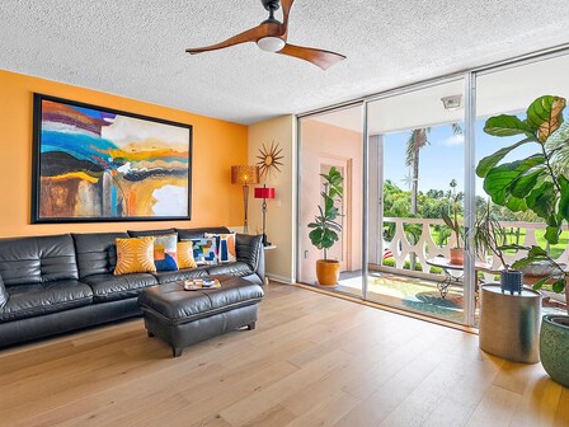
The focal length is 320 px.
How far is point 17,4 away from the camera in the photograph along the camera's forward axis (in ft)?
6.59

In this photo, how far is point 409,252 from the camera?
17.5ft

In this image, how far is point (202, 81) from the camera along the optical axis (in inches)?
137

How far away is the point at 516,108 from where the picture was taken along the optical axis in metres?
4.81

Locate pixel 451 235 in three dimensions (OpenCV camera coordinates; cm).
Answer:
(245, 32, 495)

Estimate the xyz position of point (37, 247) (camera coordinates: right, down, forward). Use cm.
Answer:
(-250, 34, 301)

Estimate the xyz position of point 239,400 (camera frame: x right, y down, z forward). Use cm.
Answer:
(-29, 115, 197)

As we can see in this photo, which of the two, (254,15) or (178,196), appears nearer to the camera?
(254,15)

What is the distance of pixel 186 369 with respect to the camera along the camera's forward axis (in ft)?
7.58

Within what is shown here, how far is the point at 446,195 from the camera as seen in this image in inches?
196

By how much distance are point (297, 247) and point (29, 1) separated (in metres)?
4.10

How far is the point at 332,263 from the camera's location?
4.85m

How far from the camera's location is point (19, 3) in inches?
78.7

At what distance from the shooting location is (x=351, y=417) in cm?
188

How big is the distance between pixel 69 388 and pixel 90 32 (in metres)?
2.63

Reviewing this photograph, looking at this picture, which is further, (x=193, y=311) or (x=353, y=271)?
(x=353, y=271)

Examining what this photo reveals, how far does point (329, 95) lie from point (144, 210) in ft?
9.39

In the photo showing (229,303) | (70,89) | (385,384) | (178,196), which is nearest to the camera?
(385,384)

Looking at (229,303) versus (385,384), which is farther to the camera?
(229,303)

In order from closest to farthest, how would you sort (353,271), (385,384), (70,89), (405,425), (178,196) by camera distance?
1. (405,425)
2. (385,384)
3. (70,89)
4. (178,196)
5. (353,271)

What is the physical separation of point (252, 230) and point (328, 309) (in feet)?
7.16

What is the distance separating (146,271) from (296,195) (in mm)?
2482

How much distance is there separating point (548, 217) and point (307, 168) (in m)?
3.19
